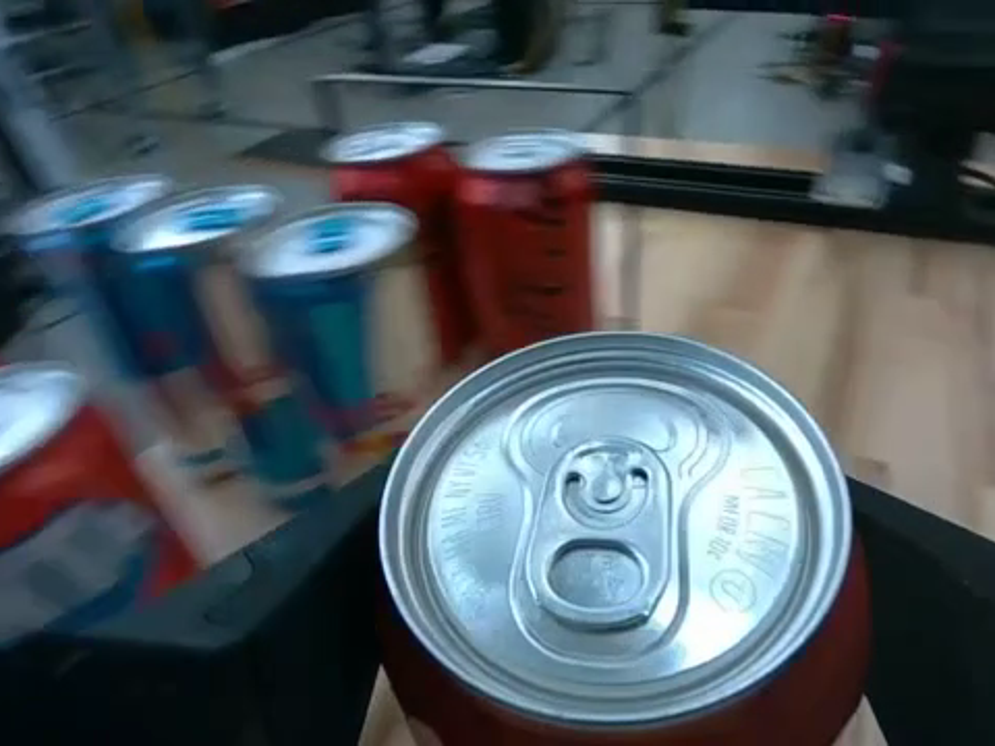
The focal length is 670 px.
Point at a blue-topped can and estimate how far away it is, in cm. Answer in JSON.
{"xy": [336, 268], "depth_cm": 20.3}
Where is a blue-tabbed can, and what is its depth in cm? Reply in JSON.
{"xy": [179, 247], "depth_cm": 22.6}
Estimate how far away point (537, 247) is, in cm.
30.1
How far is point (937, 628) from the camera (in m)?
0.074
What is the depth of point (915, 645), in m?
0.078
